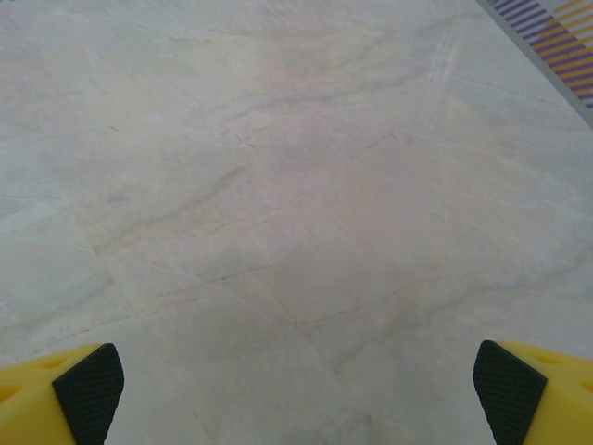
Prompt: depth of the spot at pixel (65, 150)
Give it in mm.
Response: 233 mm.

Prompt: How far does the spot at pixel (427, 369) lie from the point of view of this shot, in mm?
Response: 161 mm.

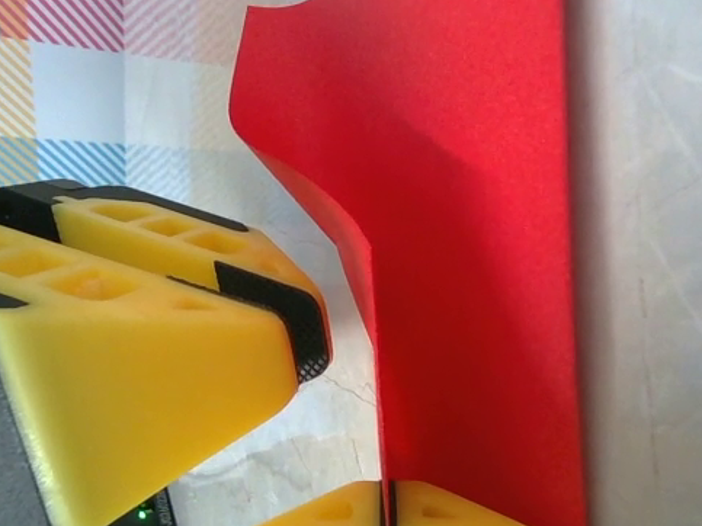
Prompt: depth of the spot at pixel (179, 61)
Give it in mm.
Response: 297 mm.

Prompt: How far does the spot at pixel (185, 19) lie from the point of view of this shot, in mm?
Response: 281 mm.

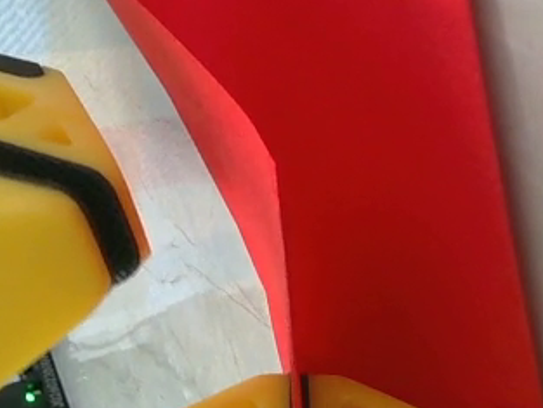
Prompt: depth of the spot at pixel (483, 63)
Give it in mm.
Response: 67 mm.

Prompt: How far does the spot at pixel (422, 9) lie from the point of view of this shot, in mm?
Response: 70 mm.

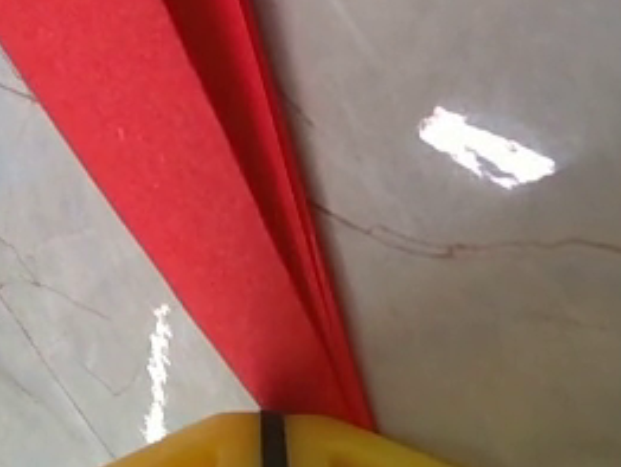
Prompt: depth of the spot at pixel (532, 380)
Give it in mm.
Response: 73 mm.

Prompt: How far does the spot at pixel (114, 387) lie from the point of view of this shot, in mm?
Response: 123 mm.

